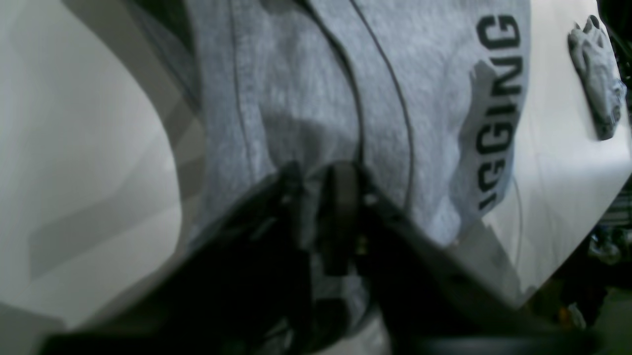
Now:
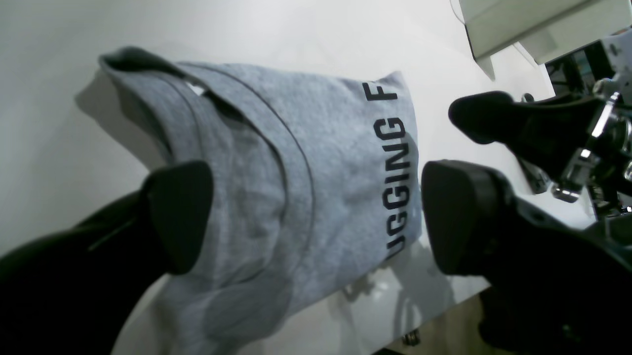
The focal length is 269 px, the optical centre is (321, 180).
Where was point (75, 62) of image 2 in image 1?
out of view
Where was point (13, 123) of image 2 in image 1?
out of view
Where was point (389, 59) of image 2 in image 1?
out of view
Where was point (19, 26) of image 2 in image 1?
out of view
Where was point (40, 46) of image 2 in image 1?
out of view
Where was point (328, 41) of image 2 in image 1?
out of view
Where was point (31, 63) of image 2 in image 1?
out of view
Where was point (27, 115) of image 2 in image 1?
out of view
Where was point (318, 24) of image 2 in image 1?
out of view
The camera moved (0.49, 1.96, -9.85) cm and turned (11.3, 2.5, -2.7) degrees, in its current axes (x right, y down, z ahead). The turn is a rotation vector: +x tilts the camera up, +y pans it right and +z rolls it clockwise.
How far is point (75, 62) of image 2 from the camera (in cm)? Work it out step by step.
Match in image 1: out of view, so can't triangulate
Depth ≈ 15.6 cm
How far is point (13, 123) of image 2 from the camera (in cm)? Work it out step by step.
Match in image 1: out of view, so can't triangulate
Depth ≈ 13.4 cm
